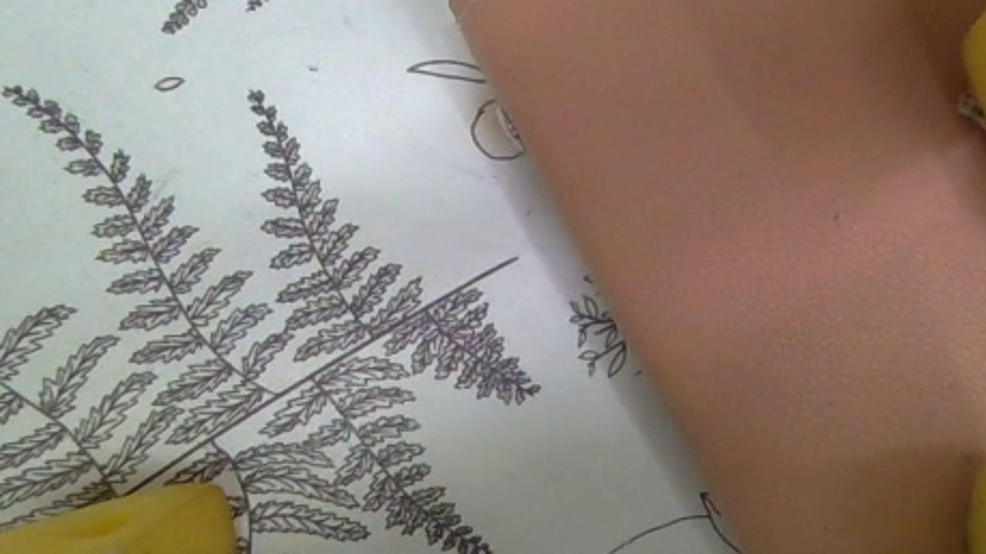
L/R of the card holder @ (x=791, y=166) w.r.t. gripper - right
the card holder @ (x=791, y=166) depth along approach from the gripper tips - 0.017 meters
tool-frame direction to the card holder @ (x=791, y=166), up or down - up
